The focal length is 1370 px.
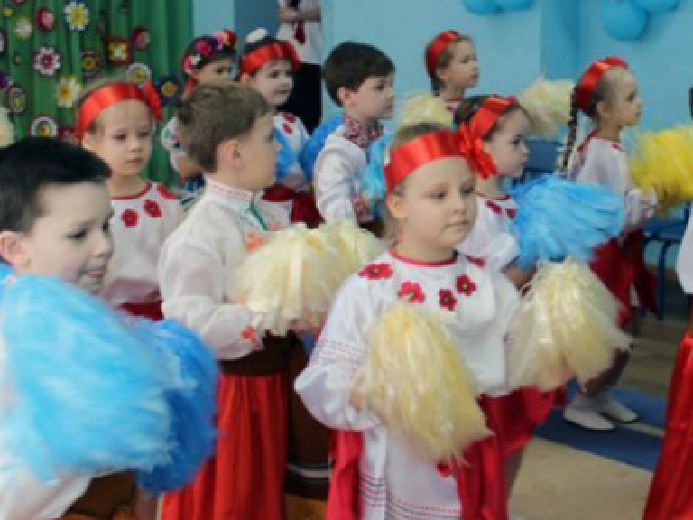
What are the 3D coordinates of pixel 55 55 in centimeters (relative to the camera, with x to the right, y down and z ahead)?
(-212, -149, 993)

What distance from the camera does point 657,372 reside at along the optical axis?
5.97 m

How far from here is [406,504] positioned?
2.82 metres

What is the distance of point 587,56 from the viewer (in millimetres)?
7999

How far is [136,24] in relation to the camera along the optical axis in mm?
10420

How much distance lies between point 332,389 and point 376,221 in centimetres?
251

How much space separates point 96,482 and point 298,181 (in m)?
3.11

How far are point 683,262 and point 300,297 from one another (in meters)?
1.21

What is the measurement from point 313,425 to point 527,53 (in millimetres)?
4989

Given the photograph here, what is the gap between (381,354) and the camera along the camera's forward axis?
2.61 metres

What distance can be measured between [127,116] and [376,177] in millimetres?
657

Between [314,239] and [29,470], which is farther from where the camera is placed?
[314,239]

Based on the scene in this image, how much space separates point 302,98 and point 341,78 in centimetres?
446

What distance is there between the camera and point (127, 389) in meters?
1.99

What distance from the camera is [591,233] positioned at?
11.0 feet

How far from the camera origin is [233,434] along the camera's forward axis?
3215mm

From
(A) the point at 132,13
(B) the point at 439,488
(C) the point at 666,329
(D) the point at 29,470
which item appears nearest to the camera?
(D) the point at 29,470

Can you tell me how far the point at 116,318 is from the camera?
208 centimetres

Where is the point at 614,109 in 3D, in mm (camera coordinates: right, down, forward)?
(918, -517, 4724)

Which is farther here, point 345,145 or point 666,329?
point 666,329

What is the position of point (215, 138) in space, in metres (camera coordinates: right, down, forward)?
(-0.30, -0.28, 3.16)

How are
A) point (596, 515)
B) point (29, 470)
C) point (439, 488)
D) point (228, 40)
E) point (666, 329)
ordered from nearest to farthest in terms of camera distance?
point (29, 470), point (439, 488), point (596, 515), point (228, 40), point (666, 329)
